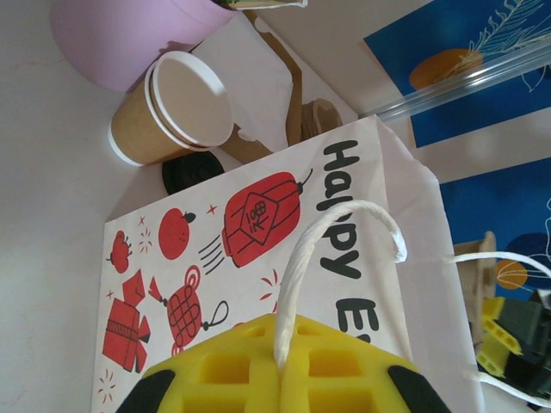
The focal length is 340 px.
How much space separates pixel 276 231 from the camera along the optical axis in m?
0.170

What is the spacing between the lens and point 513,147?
744mm

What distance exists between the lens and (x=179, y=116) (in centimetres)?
27.9

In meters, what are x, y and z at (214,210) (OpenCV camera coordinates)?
(-0.036, 0.003, 0.199)

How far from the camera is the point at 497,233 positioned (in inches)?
28.52

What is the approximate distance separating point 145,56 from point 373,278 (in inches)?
11.27

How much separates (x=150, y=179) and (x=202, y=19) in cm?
16.9

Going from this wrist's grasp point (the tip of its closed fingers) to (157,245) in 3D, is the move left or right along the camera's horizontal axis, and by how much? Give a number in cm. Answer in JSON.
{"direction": "left", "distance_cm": 8.3}

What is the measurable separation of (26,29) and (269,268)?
315 millimetres

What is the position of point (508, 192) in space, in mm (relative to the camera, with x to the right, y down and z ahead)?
(507, -30, 731)

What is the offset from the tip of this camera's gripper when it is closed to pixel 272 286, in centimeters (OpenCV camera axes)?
(-0.3, 0.4, 7.0)

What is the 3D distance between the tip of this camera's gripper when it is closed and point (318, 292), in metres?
0.058

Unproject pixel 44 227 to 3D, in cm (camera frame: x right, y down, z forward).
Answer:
(-18.8, 1.8, 27.3)

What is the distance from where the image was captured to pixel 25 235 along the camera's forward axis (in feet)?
0.858

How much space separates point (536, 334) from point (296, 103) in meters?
0.441

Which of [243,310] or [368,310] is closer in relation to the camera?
[368,310]

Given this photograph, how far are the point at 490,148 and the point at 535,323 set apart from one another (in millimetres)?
552

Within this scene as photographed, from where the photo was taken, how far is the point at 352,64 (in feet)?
2.537

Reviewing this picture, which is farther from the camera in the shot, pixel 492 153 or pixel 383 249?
pixel 492 153

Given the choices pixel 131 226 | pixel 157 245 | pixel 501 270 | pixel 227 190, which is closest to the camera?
pixel 227 190

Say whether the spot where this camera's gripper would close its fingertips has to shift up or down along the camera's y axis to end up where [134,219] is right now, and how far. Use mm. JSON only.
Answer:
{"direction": "up", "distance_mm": 24}

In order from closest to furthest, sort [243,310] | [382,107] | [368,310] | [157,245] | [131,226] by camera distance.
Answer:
[368,310] → [243,310] → [157,245] → [131,226] → [382,107]

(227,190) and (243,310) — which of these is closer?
(243,310)

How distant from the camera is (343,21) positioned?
2.168 ft

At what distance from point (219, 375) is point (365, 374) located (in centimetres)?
3.1

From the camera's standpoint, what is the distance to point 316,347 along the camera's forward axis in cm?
7.2

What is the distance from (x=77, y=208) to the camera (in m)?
0.297
